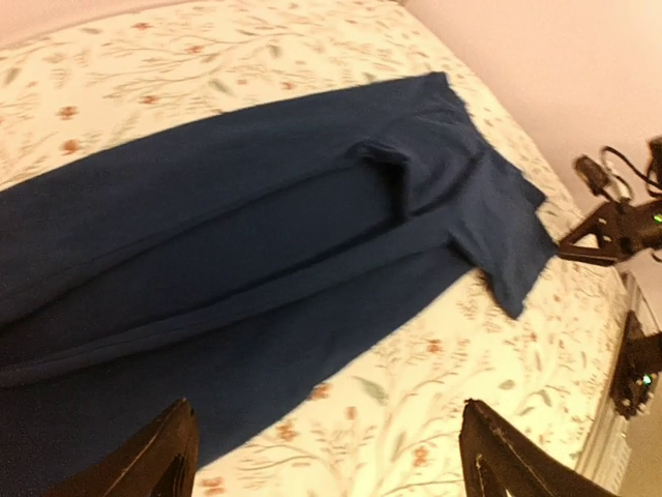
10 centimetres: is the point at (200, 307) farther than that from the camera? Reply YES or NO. YES
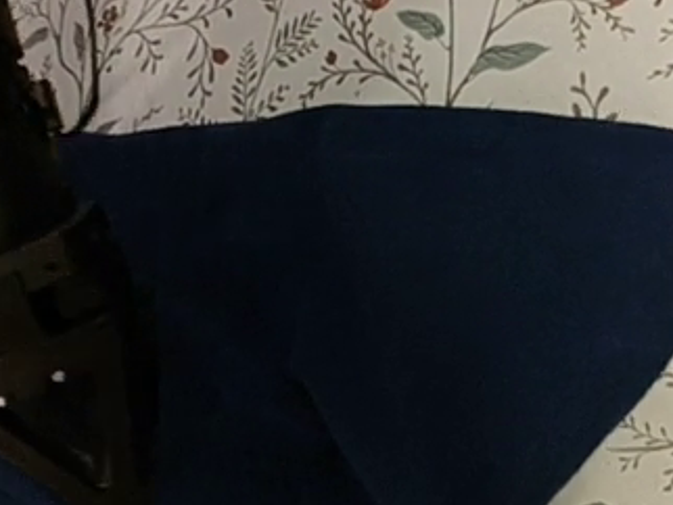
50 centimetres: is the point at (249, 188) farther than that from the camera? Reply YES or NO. NO
